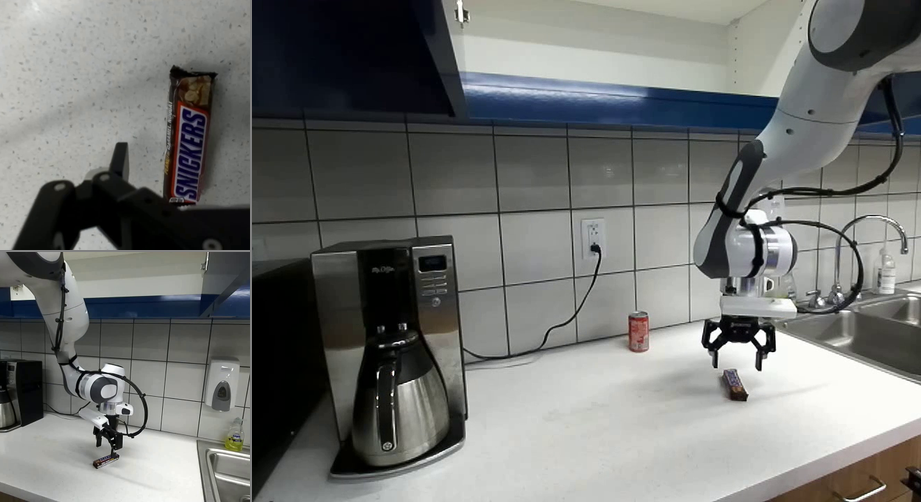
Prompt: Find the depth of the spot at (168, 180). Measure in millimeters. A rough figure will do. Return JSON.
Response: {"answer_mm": 199}

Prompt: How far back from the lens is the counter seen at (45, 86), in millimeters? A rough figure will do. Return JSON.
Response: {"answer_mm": 197}

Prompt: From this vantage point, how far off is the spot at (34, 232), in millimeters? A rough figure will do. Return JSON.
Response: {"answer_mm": 85}

